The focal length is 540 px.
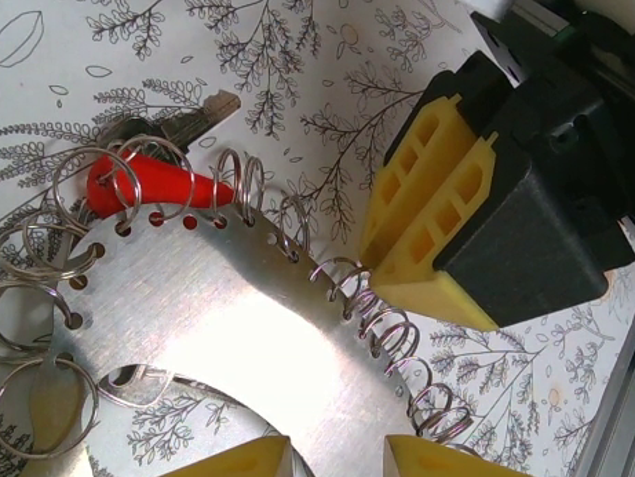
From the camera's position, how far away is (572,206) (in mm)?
143

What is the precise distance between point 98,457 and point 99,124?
9.1cm

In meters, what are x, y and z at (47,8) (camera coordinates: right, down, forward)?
(-0.075, -0.063, 0.152)

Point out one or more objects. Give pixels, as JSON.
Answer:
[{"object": "keyring", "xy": [227, 331]}]

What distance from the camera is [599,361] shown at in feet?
0.998

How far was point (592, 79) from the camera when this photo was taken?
0.136m

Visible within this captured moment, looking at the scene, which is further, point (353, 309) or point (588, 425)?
point (588, 425)

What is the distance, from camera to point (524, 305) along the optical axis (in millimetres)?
156

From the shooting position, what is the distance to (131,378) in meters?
0.146

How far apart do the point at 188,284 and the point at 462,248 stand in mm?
77

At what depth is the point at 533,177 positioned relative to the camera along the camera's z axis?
0.129 metres

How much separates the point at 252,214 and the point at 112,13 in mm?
72

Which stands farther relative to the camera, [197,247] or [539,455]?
[539,455]

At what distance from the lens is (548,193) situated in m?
0.133

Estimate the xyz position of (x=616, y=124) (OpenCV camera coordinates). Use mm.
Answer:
(75, -28, 133)

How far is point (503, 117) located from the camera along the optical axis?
142 millimetres

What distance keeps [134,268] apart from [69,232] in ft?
0.062

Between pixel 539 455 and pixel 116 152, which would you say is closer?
pixel 116 152
